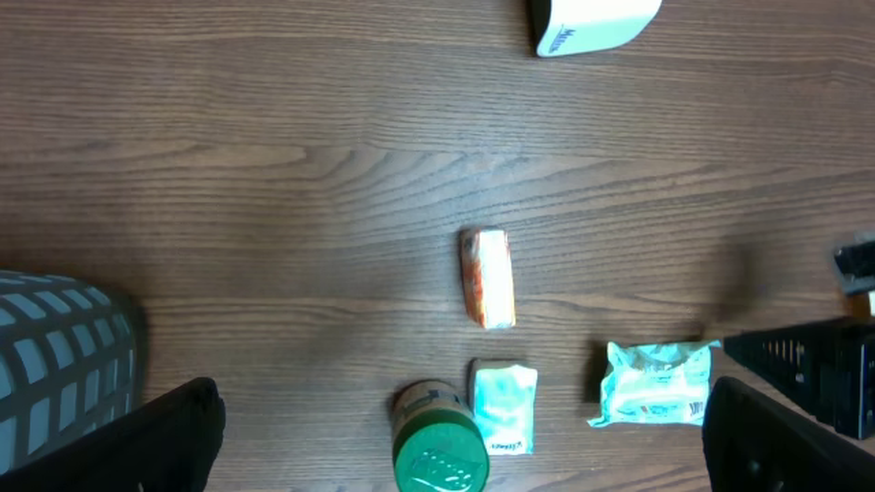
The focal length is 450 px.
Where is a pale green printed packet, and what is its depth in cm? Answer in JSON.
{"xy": [658, 377], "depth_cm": 37.3}
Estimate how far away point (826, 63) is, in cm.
41.3
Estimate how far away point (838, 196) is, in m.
0.422
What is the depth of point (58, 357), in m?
0.228
